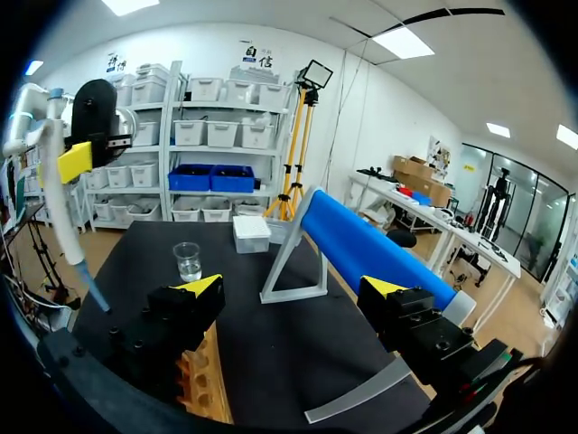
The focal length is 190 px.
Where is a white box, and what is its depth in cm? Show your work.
Pixel: (251, 232)
Edge pixels: (234, 235), (270, 235)
Span in pixels = 270 - 234 = 36 px
Actual span ≈ 10.8 cm
Distance from the camera = focal length · actual span / span in pixels = 190 · 10.8 / 36 = 57.0 cm
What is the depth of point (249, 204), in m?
2.270
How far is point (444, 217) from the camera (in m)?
1.246
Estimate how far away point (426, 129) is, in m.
2.951
